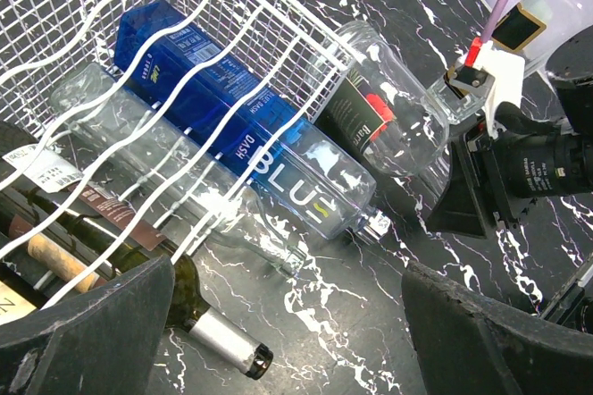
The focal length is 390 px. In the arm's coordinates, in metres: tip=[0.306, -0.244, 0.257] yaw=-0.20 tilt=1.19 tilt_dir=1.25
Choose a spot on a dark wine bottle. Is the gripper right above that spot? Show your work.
Dark wine bottle: pixel (4, 298)
Where the gripper would land: (212, 306)
Error right in the image ≈ -0.149 m
Error up in the image ≈ -0.004 m
Image right, in the arm's axes = (cos(yaw), sin(yaw)) = (cos(-0.20), sin(-0.20)) = (0.980, -0.199)
Image up, in the arm's axes = (-sin(yaw), cos(yaw)) = (0.199, 0.980)
Move = error right × image right + error up × image up = -0.149 × (0.980, -0.199) + (-0.004) × (0.199, 0.980) = (-0.147, 0.026) m
Target = tip + move = (0.306, -0.244) + (-0.147, 0.026) = (0.159, -0.218) m
Distance to move = √((-0.147)² + 0.026²) = 0.149 m
Lined up (within 0.02 m)? 0.149 ≥ 0.02, so no
